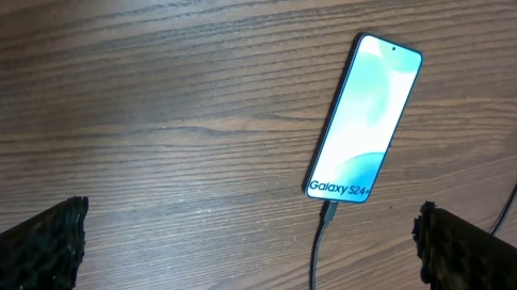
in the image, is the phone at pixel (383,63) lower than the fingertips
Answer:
No
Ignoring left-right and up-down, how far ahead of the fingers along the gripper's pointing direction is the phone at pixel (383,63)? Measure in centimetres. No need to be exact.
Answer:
22 centimetres
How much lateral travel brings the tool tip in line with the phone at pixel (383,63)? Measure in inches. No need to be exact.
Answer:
Right 4 inches
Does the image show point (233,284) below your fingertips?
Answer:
Yes
